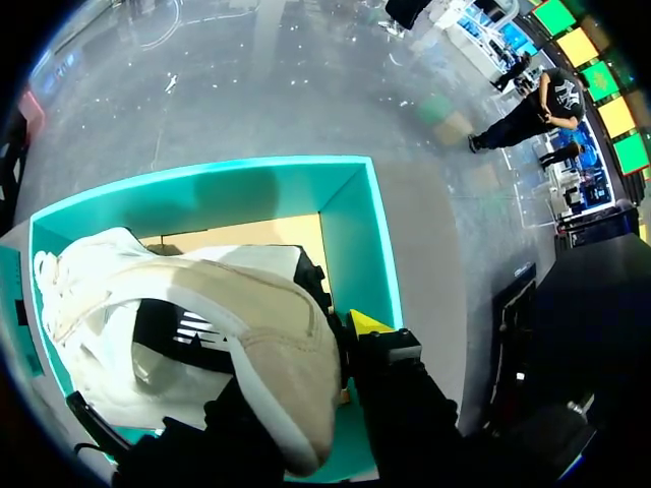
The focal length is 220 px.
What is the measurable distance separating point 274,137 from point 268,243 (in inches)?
41.54

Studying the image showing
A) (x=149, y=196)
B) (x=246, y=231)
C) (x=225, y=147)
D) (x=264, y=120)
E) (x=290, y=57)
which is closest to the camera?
(x=149, y=196)

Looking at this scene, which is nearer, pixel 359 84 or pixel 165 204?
pixel 165 204

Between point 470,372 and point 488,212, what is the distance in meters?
1.51

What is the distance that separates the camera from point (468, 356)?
4.355ft

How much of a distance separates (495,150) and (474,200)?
1.24 meters

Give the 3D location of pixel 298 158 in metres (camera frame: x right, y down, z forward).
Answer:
(-0.020, -0.053, 0.141)

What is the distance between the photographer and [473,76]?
2.53m

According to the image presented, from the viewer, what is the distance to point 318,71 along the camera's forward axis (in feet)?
4.32

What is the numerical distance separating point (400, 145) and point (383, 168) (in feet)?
4.14

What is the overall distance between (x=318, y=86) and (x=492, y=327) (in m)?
2.56

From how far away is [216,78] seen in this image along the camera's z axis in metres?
1.05

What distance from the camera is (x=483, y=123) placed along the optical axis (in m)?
2.08

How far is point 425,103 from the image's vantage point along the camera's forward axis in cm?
165.3

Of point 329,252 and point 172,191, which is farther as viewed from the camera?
point 329,252

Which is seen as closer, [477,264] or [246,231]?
[246,231]

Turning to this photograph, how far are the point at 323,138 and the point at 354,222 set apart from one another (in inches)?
46.32

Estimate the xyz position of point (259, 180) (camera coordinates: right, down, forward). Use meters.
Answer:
(-0.051, -0.040, 0.151)

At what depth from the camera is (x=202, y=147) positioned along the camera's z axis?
3.197ft

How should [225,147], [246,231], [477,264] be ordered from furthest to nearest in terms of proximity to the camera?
1. [477,264]
2. [225,147]
3. [246,231]

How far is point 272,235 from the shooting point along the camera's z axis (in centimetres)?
25.8

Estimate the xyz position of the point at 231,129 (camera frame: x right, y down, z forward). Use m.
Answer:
(-0.552, -0.602, 1.041)

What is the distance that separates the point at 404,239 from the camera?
33.0 cm
